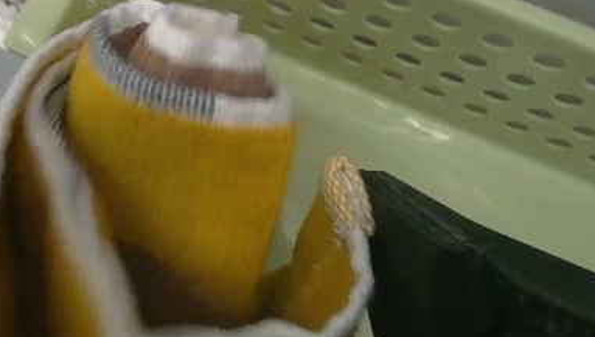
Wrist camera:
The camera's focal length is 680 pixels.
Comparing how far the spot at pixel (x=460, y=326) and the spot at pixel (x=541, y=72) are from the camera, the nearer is the spot at pixel (x=460, y=326).
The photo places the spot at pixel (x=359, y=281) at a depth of 4.5 inches.
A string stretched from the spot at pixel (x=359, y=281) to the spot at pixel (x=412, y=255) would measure 0.4 inches.
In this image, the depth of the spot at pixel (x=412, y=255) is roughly 4.7 inches.
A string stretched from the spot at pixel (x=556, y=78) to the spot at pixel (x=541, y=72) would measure 0.2 inches.
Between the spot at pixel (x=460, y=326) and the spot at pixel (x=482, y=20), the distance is 4.1 inches.
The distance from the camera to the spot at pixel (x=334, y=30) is 8.5 inches.
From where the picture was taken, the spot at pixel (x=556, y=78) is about 7.9 inches away.
